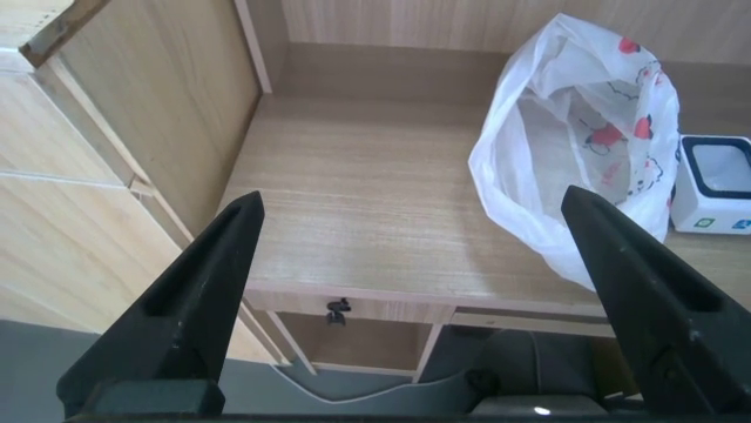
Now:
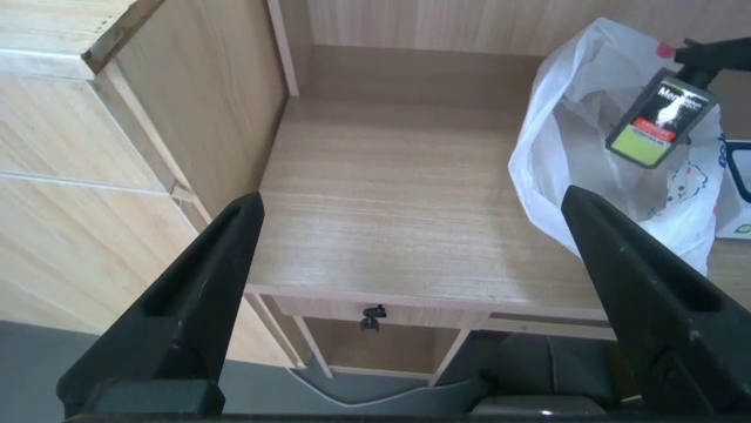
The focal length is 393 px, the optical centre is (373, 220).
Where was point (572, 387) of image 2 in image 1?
[555, 384]
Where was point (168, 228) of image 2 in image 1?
[131, 222]
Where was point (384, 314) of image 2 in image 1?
[348, 308]
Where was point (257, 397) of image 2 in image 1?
[241, 394]
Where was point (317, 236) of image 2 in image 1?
[282, 231]
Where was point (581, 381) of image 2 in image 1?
[564, 378]
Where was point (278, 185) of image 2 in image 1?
[247, 180]
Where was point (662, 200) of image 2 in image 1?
[623, 194]
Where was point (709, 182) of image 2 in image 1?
[664, 176]
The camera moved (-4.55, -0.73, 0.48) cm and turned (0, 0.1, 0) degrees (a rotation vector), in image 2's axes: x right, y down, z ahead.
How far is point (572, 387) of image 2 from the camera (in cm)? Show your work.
Match in image 1: (555, 384)
Lens distortion: small
Without the rotation = (555, 384) rotated by (0, -0.1, 0) degrees = (554, 384)
Parallax in x = 554 - 572 = -18 px
Pixels from centre = 554 - 373 = 181 px
Depth = (focal length * move right - pixels from centre * move ahead) / parallax = (393 * (-4.55) - 181 * 0.48) / (-18) = (-1788.15 - 86.88) / (-18) = -1875.03 / (-18) = 104.2 cm
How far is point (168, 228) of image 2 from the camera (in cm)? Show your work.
Match in image 1: (131, 222)
Lens distortion: small
Without the rotation = (131, 222) rotated by (0, -0.1, 0) degrees = (130, 222)
Parallax in x = 130 - 168 = -38 px
Pixels from centre = 130 - 373 = -243 px
Depth = (focal length * move right - pixels from centre * move ahead) / parallax = (393 * (-4.55) - (-243) * 0.48) / (-38) = (-1788.15 - (-116.64)) / (-38) = -1671.51 / (-38) = 44.0 cm
